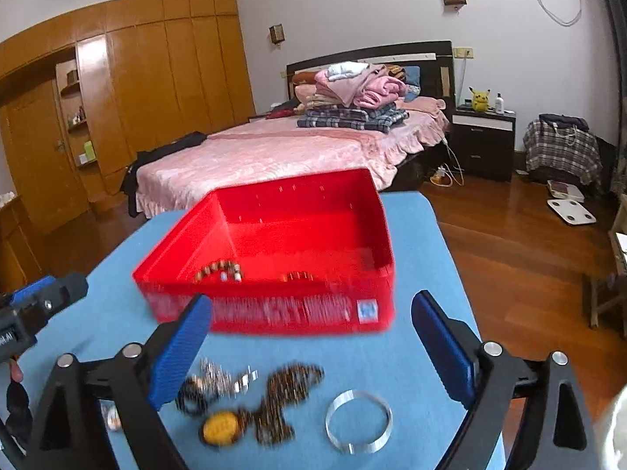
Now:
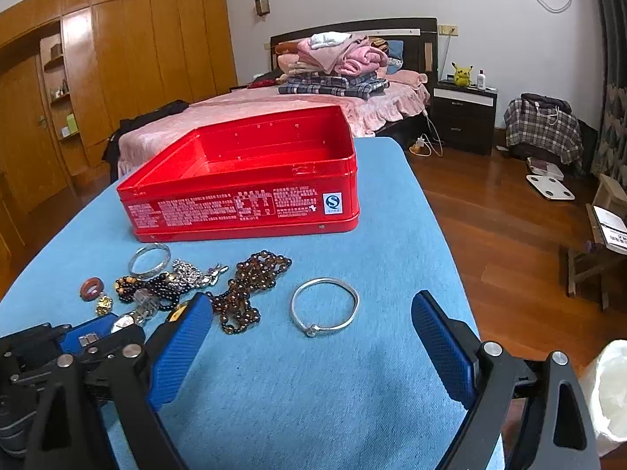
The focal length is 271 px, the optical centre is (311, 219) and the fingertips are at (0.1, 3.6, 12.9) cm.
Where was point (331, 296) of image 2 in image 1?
[364, 412]
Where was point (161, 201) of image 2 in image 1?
[181, 295]
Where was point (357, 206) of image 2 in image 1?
[391, 310]
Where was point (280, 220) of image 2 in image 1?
[311, 325]
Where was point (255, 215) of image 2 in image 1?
[285, 321]
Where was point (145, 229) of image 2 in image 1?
[167, 317]
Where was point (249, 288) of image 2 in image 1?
[282, 401]
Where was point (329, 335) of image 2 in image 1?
[362, 452]
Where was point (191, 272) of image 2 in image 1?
[220, 378]
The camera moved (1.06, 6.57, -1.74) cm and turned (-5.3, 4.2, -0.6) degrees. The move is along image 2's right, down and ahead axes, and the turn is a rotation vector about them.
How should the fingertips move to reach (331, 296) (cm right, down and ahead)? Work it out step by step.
In image 1: (364, 412)
Lens distortion: too large to triangulate
Depth by eye ≈ 18.0 cm
Right of the camera ≈ 1.4 cm
Down from the camera ≈ 5.3 cm
Offset = (right, down, depth) − fingertips = (1.4, 5.3, 18.0) − (0.1, 3.6, 12.9) = (1.3, 1.7, 5.1) cm
Is that point where the fingertips would close? no
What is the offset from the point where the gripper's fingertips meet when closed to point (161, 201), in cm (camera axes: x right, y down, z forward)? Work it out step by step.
In image 1: (181, 295)
Lens distortion: too large to triangulate
Depth by eye ≈ 22.6 cm
Right of the camera ≈ -14.1 cm
Down from the camera ≈ -1.7 cm
Offset = (right, down, depth) − fingertips = (-14.1, -1.7, 22.6) − (0.1, 3.6, 12.9) = (-14.2, -5.3, 9.7) cm
Is that point where the fingertips would close? no
